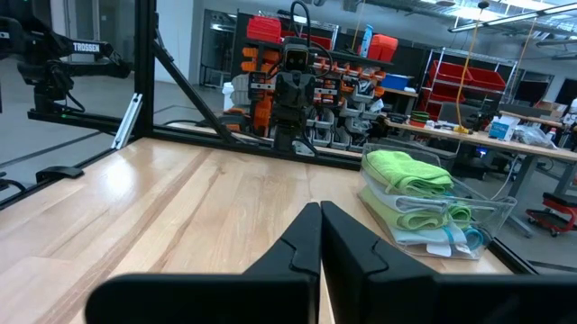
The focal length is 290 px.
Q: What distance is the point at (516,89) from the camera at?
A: Roughly 4108 mm.
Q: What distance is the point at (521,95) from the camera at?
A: Roughly 4043 mm.
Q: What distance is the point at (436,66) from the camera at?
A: Roughly 4278 mm.
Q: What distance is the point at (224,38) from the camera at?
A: Roughly 4718 mm.
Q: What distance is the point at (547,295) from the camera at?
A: Roughly 35 mm.
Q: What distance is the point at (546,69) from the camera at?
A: Roughly 4480 mm.
